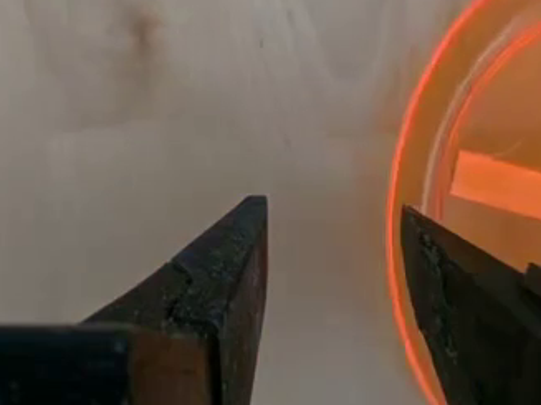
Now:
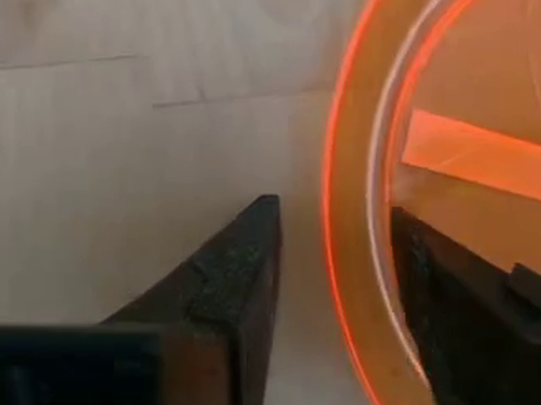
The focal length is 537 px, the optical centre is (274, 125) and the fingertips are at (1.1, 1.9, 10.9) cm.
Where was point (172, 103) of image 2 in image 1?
[262, 147]
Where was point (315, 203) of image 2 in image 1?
[380, 231]
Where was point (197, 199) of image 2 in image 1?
[282, 225]
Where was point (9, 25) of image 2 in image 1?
[131, 87]
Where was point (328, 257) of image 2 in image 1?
[391, 277]
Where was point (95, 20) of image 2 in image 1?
[199, 81]
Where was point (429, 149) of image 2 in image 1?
[472, 183]
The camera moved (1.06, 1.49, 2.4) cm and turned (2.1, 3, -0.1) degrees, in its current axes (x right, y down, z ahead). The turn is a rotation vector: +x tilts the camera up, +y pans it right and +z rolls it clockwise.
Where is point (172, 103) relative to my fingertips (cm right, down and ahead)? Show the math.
Match in image 1: (262, 147)
Lens distortion: small
With the camera's turn undone = (262, 147) rotated by (-2.1, -3, 0.1) degrees = (234, 167)
Parallax in y = 167 - 103 = 64 px
Pixels from centre = 167 - 125 = 42 px
Depth = (focal length * move down - pixels from centre * move ahead) / parallax = (537 * 1.49 - 42 * 2.4) / 64 = (800.13 - 100.8) / 64 = 699.33 / 64 = 10.9 cm
Right of the camera = (x - centre x) * depth / focal length = (172 - 274) * 10.9 / 537 = -2.1 cm
Down from the camera = (y - centre y) * depth / focal length = (103 - 125) * 10.9 / 537 = -0.4 cm
Offset = (right, down, depth) - fingertips = (-2.1, -0.4, 10.9) - (1.1, 1.9, 10.9) = (-3.2, -2.3, 0.0) cm
Would closing now pinch that exact spot? no
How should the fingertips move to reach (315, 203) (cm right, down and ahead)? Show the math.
Match in image 1: (380, 231)
Lens distortion: small
With the camera's turn undone = (380, 231) rotated by (-2.1, -3, 0.1) degrees = (352, 251)
Parallax in y = 251 - 203 = 48 px
Pixels from centre = 251 - 125 = 126 px
Depth = (focal length * move down - pixels from centre * move ahead) / parallax = (537 * 1.49 - 126 * 2.4) / 48 = (800.13 - 302.4) / 48 = 497.73 / 48 = 10.4 cm
Right of the camera = (x - centre x) * depth / focal length = (315 - 274) * 10.4 / 537 = 0.8 cm
Down from the camera = (y - centre y) * depth / focal length = (203 - 125) * 10.4 / 537 = 1.5 cm
Offset = (right, down, depth) - fingertips = (0.8, 1.5, 10.4) - (1.1, 1.9, 10.9) = (-0.3, -0.4, -0.5) cm
Would closing now pinch that exact spot? yes
